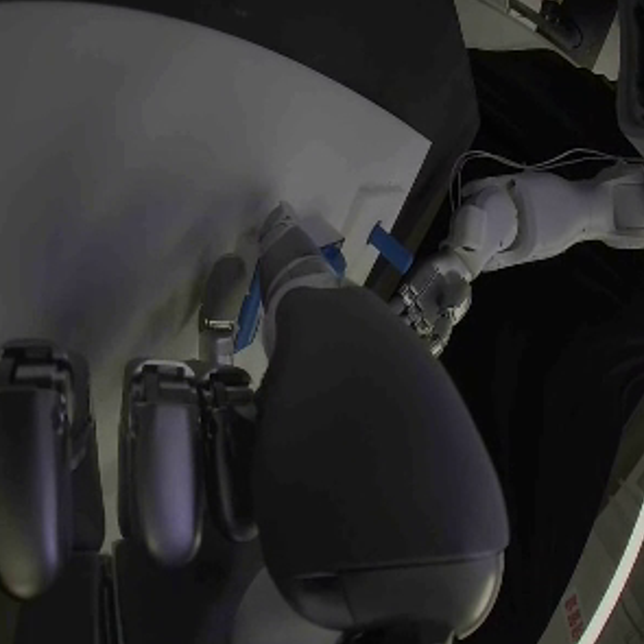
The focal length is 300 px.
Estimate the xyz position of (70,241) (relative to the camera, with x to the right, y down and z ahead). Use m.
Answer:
(-0.075, -0.021, 0.066)

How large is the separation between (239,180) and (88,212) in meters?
0.064

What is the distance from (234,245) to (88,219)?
0.075 m

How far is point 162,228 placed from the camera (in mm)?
96

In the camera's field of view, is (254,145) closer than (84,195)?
No

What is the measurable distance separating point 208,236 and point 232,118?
0.140 ft

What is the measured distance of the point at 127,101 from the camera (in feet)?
0.201

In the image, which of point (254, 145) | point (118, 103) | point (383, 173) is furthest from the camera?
point (383, 173)

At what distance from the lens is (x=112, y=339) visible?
0.331 ft

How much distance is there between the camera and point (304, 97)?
0.398ft

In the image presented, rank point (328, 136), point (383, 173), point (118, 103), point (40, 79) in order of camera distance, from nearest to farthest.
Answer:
1. point (40, 79)
2. point (118, 103)
3. point (328, 136)
4. point (383, 173)

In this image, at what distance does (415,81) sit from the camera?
213 millimetres

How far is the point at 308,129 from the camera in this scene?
0.136 metres

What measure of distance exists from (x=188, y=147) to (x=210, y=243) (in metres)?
0.041

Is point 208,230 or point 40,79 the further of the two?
point 208,230

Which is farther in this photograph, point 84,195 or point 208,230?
point 208,230

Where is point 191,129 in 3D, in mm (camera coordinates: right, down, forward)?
(-42, -53, 84)

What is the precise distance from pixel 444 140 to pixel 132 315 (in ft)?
1.455

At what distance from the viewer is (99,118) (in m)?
0.057

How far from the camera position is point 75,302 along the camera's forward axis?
77 mm

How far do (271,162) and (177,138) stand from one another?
0.171ft

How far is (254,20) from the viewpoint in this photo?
0.080m

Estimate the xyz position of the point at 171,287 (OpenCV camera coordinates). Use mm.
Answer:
(-65, -13, 116)
